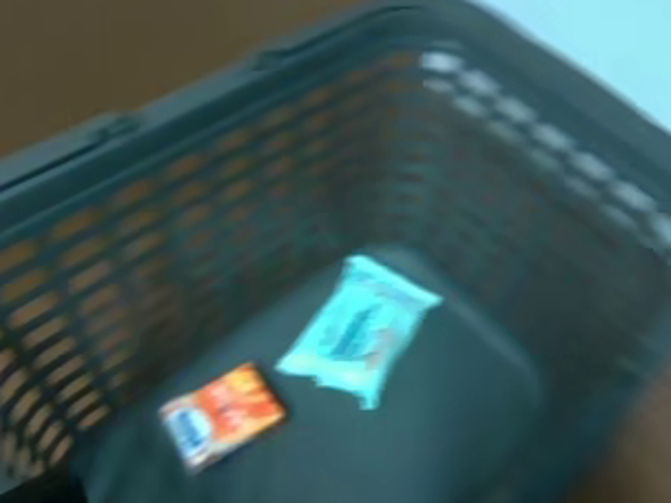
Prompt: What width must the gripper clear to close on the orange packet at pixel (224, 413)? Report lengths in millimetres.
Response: The real width of the orange packet at pixel (224, 413) is roughly 73 mm.

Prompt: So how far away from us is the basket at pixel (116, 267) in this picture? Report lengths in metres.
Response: In camera coordinates, the basket at pixel (116, 267) has a depth of 0.437 m.

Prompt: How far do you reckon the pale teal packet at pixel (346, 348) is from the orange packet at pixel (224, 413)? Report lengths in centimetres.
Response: Going straight from the pale teal packet at pixel (346, 348) to the orange packet at pixel (224, 413) covers 11.2 cm.

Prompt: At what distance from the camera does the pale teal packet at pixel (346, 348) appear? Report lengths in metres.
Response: In camera coordinates, the pale teal packet at pixel (346, 348) has a depth of 0.592 m.

